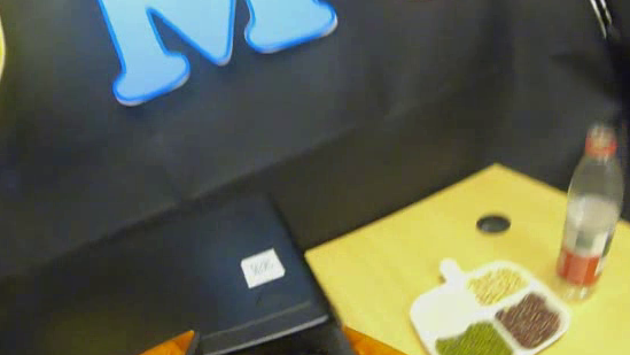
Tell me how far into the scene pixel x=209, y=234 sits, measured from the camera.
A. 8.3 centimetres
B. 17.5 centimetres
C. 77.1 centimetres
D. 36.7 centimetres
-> D.
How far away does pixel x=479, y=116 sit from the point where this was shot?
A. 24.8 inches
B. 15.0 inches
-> A.
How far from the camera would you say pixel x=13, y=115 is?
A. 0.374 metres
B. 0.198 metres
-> A.
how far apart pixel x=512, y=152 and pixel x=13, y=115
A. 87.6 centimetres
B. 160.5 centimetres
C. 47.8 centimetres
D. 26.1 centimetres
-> A.
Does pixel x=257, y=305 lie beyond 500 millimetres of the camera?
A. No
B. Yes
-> A.
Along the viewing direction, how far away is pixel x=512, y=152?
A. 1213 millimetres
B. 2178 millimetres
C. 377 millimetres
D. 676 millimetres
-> D.
